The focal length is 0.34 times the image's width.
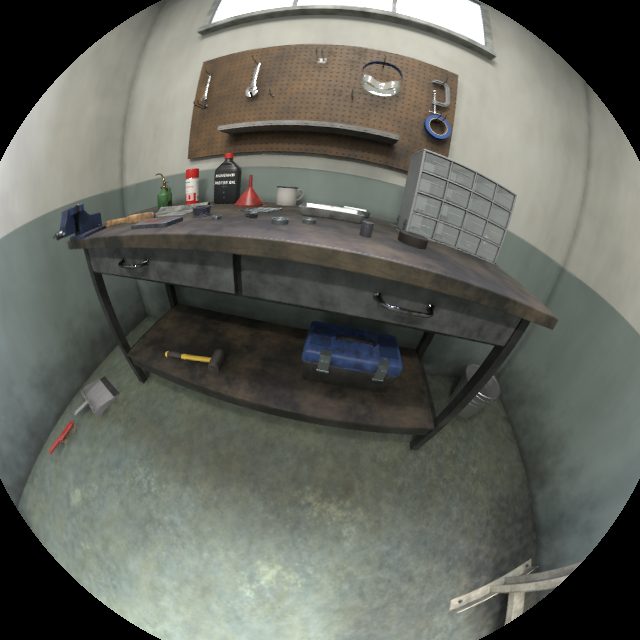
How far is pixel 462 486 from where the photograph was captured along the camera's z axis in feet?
2.249

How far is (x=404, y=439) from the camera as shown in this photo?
0.934 meters

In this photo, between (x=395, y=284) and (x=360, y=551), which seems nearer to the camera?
(x=395, y=284)

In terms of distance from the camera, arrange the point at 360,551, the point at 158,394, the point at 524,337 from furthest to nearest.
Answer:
1. the point at 524,337
2. the point at 158,394
3. the point at 360,551

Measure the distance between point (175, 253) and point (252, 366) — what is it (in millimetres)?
603

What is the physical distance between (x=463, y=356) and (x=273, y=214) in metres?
1.386

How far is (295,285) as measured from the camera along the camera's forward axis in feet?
1.494

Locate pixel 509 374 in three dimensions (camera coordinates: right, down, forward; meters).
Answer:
(1.417, 0.407, 1.132)

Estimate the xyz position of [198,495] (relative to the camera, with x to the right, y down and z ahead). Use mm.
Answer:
(-500, 722, 574)

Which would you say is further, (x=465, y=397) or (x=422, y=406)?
(x=422, y=406)

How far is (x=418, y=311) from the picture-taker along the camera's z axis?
0.409m

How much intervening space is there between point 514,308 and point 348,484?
890 millimetres

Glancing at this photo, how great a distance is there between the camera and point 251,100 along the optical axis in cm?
54.9

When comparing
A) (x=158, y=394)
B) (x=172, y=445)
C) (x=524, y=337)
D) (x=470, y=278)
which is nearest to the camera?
(x=470, y=278)

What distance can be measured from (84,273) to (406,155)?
5.947 ft

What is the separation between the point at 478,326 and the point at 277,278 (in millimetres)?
506

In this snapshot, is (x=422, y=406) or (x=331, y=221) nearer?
(x=331, y=221)

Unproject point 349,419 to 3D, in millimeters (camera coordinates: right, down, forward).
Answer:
(113, 382, 762)

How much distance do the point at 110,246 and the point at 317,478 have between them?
1.127 m

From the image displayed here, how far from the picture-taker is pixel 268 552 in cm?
44.5

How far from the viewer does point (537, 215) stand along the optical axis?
0.620m

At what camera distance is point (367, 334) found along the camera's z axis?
0.915 metres

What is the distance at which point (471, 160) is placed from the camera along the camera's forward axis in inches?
23.42
